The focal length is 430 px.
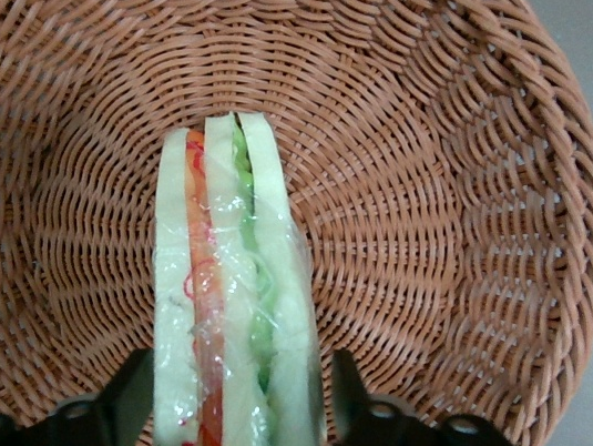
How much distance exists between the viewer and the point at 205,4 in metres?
0.19

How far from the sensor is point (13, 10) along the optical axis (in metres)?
0.17

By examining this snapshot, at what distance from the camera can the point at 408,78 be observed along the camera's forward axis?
197 millimetres

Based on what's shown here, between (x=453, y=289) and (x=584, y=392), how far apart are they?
0.09 meters

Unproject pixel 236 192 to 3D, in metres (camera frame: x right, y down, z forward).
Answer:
(-0.021, -0.011, 0.153)

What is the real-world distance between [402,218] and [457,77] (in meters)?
0.06

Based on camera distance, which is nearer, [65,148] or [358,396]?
[358,396]

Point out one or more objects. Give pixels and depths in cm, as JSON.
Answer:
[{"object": "sandwich", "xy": [231, 326], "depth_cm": 12.6}]

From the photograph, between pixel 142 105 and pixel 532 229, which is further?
pixel 142 105

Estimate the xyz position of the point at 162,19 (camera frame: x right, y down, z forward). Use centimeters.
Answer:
(-6.2, -9.4, 19.7)

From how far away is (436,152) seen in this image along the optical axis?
0.20m

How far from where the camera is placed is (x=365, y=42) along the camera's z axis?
0.639 feet

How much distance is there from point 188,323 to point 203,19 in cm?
14.7

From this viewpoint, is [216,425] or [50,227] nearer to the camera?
[216,425]

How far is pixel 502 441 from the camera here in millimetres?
102

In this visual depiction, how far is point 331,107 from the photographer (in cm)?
20.1

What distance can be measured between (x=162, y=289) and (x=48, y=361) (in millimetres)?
132

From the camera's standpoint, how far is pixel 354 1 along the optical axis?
17.9 cm
